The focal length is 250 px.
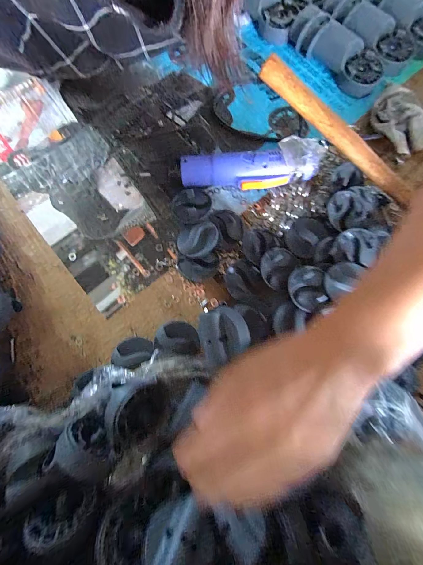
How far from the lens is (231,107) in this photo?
0.395 m

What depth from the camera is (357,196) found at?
343mm

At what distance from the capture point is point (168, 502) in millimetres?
247

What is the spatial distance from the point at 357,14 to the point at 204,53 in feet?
0.807

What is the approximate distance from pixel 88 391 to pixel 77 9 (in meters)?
0.326

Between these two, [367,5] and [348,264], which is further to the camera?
[367,5]

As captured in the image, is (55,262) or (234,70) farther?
(234,70)

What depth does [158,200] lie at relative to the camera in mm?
363

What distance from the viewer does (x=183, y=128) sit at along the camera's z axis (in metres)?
0.391

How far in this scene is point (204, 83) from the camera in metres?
0.406

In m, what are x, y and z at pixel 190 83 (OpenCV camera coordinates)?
(-0.035, -0.329, 0.409)

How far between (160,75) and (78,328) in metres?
0.429

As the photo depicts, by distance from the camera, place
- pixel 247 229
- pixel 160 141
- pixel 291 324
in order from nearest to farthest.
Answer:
pixel 291 324 → pixel 247 229 → pixel 160 141

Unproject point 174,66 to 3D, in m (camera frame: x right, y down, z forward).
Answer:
(-0.063, -0.365, 0.418)

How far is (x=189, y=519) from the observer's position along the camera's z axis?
0.766 ft

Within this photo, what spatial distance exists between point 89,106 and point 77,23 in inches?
10.90

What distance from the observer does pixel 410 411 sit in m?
0.198

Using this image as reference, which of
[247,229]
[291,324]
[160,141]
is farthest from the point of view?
[160,141]

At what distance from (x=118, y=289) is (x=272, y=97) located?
1.265 feet

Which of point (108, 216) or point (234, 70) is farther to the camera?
point (234, 70)

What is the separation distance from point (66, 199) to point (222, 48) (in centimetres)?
35.8

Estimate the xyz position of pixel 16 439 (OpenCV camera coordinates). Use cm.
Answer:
(-20.8, 16.7, 26.3)

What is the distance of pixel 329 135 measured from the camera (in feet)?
1.019
